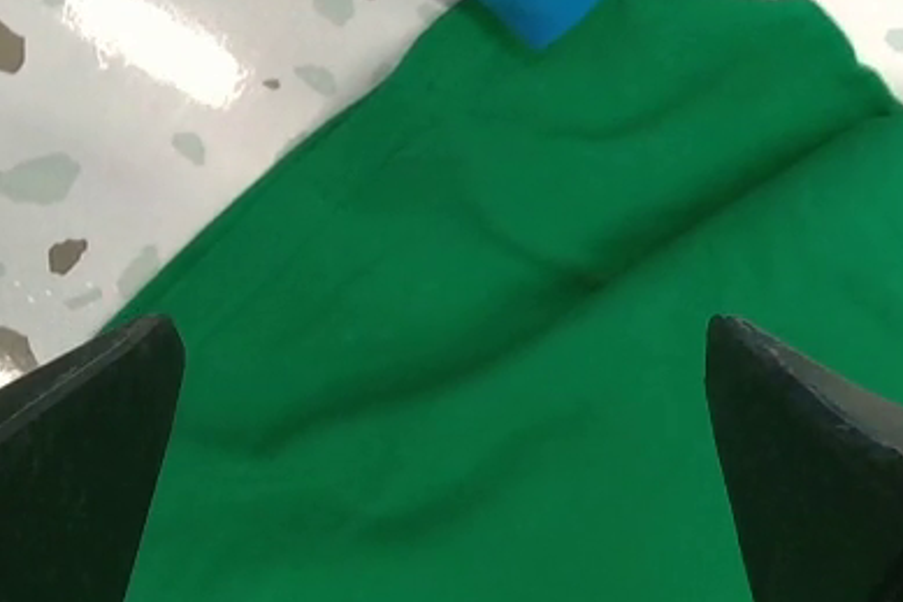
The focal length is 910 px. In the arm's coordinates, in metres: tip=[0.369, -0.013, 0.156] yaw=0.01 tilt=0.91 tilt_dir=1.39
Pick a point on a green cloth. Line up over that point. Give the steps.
Green cloth: at (439, 517)
Spot straight below the gripper: (351, 282)
Error right in the picture ≈ 0.029 m
Error up in the picture ≈ -0.075 m
Picture right, in the arm's axes = (cos(yaw), sin(yaw)) = (cos(0.01), sin(0.01)) = (1.000, 0.010)
Picture up, in the arm's axes = (-sin(yaw), cos(yaw)) = (-0.010, 1.000)
Move = error right · picture right + error up · picture up = 0.029 · (1.000, 0.010) + (-0.075) · (-0.010, 1.000) = (0.030, -0.075) m
Goal = tip + move = (0.369, -0.013) + (0.030, -0.075) = (0.399, -0.088) m
Distance to move = √(0.030² + (-0.075)²) = 0.081 m
Lined up already (within 0.02 m)? 0.081 ≥ 0.02, so no
